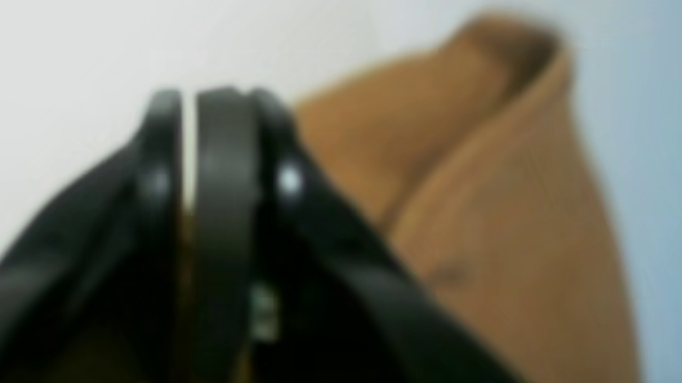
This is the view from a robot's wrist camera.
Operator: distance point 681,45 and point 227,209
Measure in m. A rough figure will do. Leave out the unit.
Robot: 0.32
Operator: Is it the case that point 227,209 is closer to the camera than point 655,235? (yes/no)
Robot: Yes.
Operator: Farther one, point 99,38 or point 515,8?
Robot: point 515,8
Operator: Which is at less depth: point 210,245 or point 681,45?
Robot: point 210,245
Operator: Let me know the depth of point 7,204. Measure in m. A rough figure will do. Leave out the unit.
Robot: 0.12
